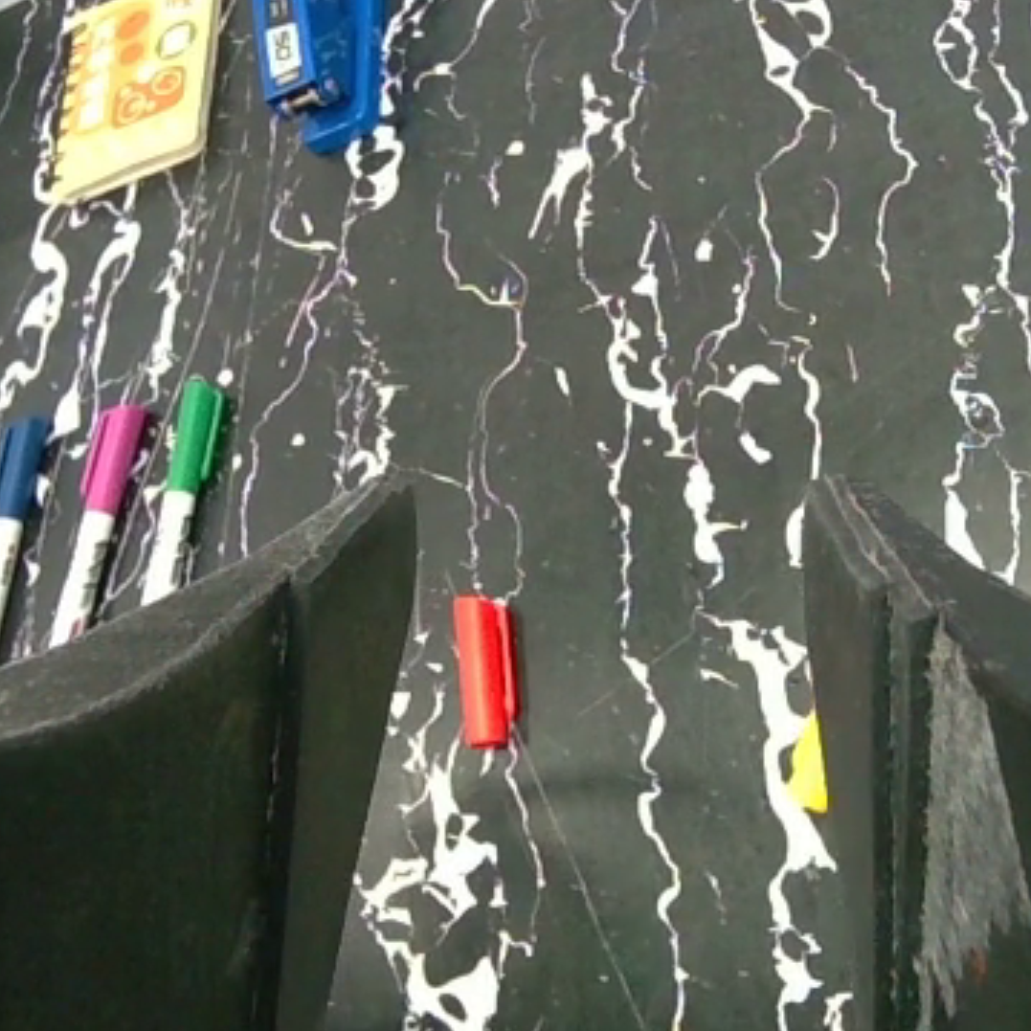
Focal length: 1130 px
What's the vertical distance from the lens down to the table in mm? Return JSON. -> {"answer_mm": 284}
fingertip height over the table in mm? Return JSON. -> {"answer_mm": 155}
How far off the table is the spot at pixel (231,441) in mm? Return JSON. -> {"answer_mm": 0}
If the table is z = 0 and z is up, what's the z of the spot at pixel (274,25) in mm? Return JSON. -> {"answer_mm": 39}
